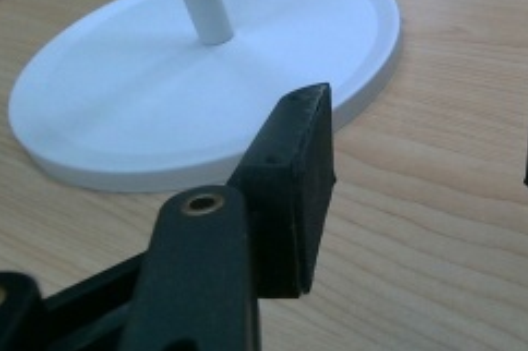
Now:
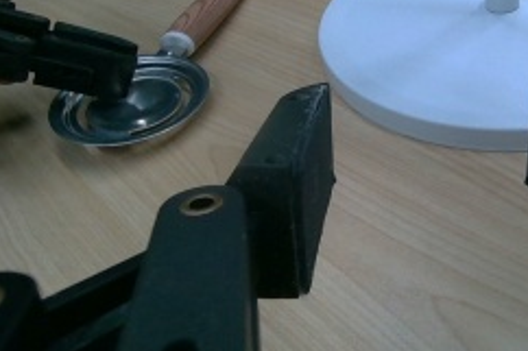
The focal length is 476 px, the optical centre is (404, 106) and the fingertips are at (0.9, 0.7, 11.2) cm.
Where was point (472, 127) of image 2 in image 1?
[149, 170]
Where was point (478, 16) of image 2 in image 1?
[192, 50]
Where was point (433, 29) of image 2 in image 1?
[142, 68]
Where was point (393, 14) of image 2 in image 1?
[107, 55]
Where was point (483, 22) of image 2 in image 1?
[195, 57]
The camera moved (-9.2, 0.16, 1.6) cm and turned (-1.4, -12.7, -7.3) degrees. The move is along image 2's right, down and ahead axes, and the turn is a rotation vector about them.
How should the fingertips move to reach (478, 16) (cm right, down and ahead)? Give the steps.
Match in image 1: (192, 50)
Lens distortion: small
Corrected for the turn = (192, 50) rotated by (1.4, 12.7, 7.3) degrees = (317, 24)
Parallax in x = 317 - 478 = -161 px
Pixels from centre = 317 - 404 = -87 px
Depth = (focal length · move right - pixels from centre · move ahead) / parallax = (476 · (-9.2) - (-87) · 1.6) / (-161) = (-4379.2 - (-139.2)) / (-161) = -4240 / (-161) = 26.3 cm
Right of the camera = (x - centre x) · depth / focal length = (478 - 404) · 26.3 / 476 = 4.1 cm
Down from the camera = (y - centre y) · depth / focal length = (16 - 106) · 26.3 / 476 = -5.0 cm
From the fingertips = (right, down, depth) - fingertips = (4.1, -5.0, 26.3) - (0.9, 0.7, 11.2) = (3.2, -5.7, 15.1) cm
Between the fingers? no
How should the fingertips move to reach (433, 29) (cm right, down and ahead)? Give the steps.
Match in image 1: (142, 68)
Lens distortion: small
Corrected for the turn = (142, 68) rotated by (1.4, 12.7, 7.3) degrees = (272, 36)
Parallax in x = 272 - 433 = -161 px
Pixels from centre = 272 - 404 = -132 px
Depth = (focal length · move right - pixels from centre · move ahead) / parallax = (476 · (-9.2) - (-132) · 1.6) / (-161) = (-4379.2 - (-211.2)) / (-161) = -4168 / (-161) = 25.9 cm
Right of the camera = (x - centre x) · depth / focal length = (433 - 404) · 25.9 / 476 = 1.6 cm
Down from the camera = (y - centre y) · depth / focal length = (29 - 106) · 25.9 / 476 = -4.2 cm
From the fingertips = (right, down, depth) - fingertips = (1.6, -4.2, 25.9) - (0.9, 0.7, 11.2) = (0.7, -4.9, 14.7) cm
Between the fingers? no
